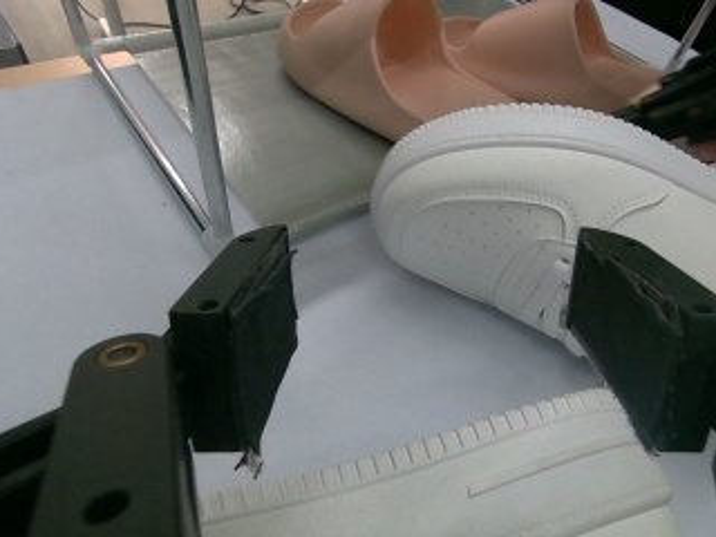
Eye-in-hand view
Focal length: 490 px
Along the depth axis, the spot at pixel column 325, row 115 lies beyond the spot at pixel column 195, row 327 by 12.0 inches.
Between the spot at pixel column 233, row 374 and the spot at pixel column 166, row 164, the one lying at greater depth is the spot at pixel column 166, row 164.
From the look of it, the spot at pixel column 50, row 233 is 11.3 inches from the camera.
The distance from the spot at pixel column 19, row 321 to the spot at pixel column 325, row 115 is 9.4 inches.
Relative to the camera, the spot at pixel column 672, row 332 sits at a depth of 2.9 inches.
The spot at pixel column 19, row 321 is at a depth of 10.0 inches.
